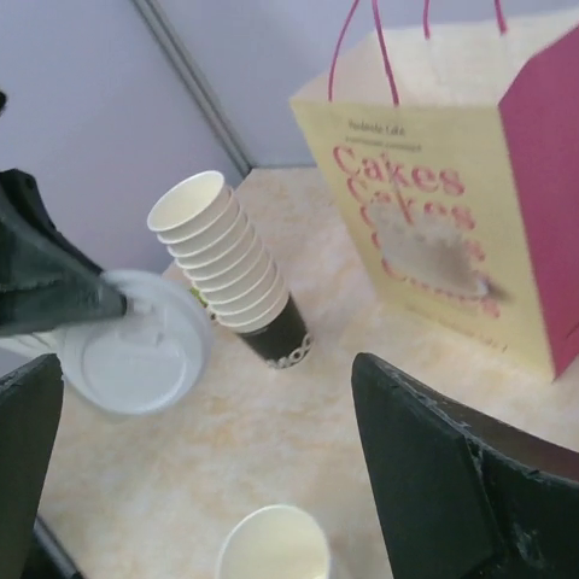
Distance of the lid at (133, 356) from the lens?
It's roughly 11.4 in from the lens.

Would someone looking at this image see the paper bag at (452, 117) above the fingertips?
Yes.

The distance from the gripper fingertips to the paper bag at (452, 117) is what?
About 10.7 in from the paper bag at (452, 117).

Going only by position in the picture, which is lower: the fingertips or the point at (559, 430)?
In the picture, the point at (559, 430) appears lower than the fingertips.

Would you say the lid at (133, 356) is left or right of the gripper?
Left, no doubt.

